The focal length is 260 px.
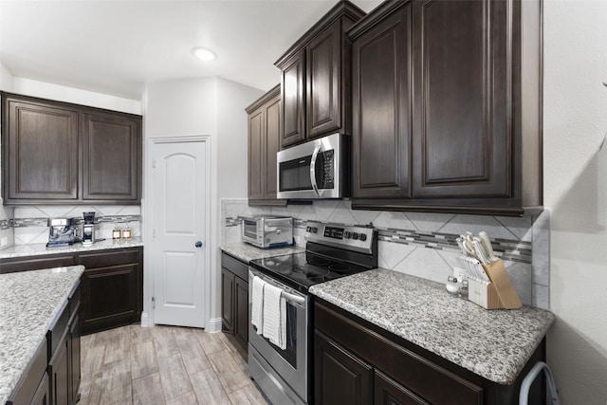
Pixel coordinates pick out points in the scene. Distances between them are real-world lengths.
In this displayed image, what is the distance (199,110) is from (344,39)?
1853mm

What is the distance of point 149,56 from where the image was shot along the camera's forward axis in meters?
2.38

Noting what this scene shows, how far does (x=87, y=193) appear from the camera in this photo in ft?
9.35

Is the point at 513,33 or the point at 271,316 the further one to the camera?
the point at 271,316

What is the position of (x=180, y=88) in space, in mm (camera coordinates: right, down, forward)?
(-1364, -1264, 2842)

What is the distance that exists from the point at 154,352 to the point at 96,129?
245 cm

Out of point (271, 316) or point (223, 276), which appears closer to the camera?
point (271, 316)

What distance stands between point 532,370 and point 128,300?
3.38 metres

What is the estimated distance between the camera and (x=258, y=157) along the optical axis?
2734 mm

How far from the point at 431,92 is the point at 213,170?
2265 mm

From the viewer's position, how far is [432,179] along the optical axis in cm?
116

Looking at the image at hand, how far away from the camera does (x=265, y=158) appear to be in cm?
261

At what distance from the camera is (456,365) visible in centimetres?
82

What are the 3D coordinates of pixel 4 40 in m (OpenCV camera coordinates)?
(-2.49, -1.35, 2.13)

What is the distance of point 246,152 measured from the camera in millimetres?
3014

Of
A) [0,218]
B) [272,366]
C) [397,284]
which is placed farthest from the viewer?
[0,218]

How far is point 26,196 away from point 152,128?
1.38m

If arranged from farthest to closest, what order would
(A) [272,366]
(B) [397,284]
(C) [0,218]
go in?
(C) [0,218], (A) [272,366], (B) [397,284]

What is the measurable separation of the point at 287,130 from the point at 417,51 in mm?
1074

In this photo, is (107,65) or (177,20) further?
(107,65)

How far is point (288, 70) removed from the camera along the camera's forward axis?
2.04 m

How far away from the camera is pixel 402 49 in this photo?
1288 millimetres

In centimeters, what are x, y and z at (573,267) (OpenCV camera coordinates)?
(111, 27, 105)
